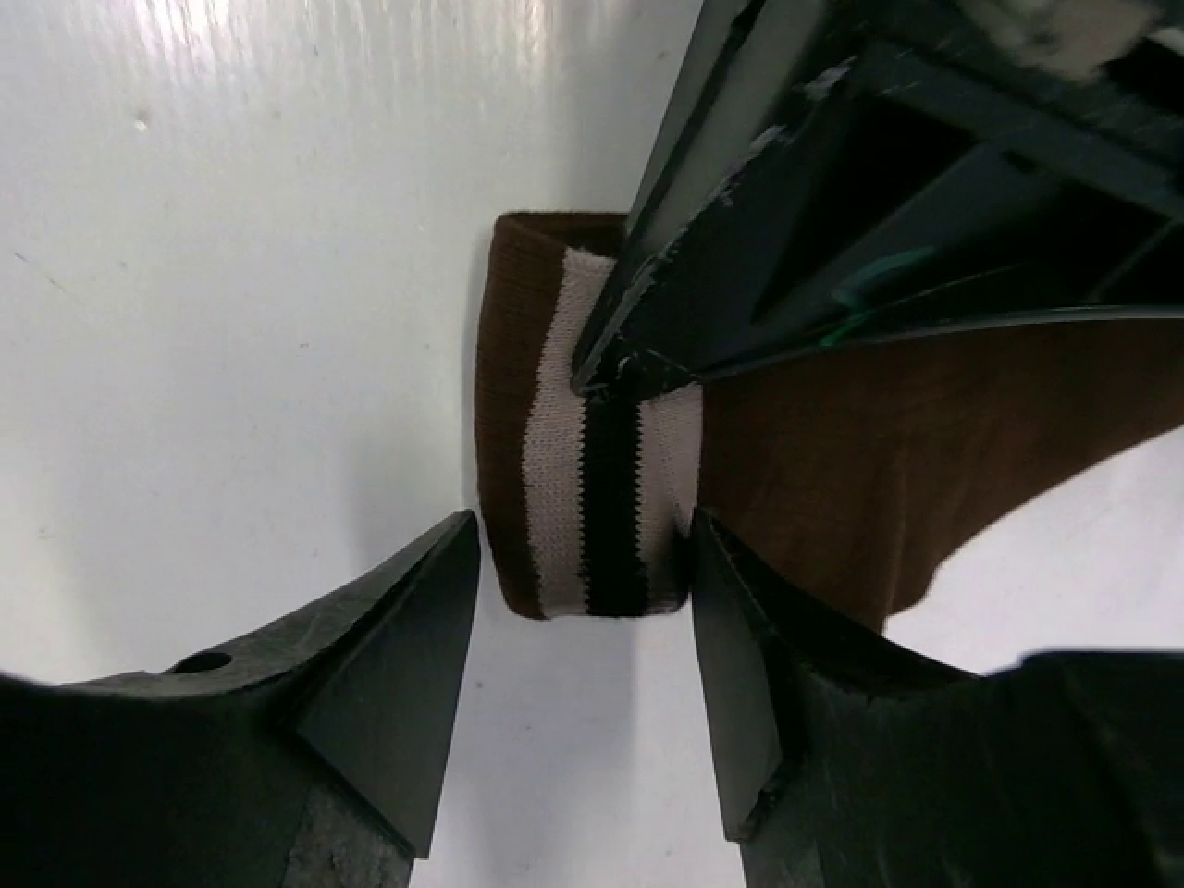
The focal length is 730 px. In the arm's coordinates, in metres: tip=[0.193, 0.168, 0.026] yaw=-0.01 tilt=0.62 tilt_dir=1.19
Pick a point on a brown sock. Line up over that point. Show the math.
Brown sock: at (857, 463)
Going straight down, the gripper lands at: (581, 530)
Error right in the picture ≈ 0.070 m
Error up in the picture ≈ 0.006 m
Picture right, in the arm's axes = (cos(yaw), sin(yaw)) = (cos(-0.01), sin(-0.01)) = (1.000, -0.010)
Picture up, in the arm's axes = (-sin(yaw), cos(yaw)) = (0.010, 1.000)
Move = error right × picture right + error up × picture up = 0.070 × (1.000, -0.010) + 0.006 × (0.010, 1.000) = (0.070, 0.005) m
New position = tip + move = (0.193, 0.168) + (0.070, 0.005) = (0.263, 0.173) m
Distance to move = √(0.070² + 0.005²) = 0.070 m
Lined up before the move (within 0.02 m)? 0.070 ≥ 0.02, so no
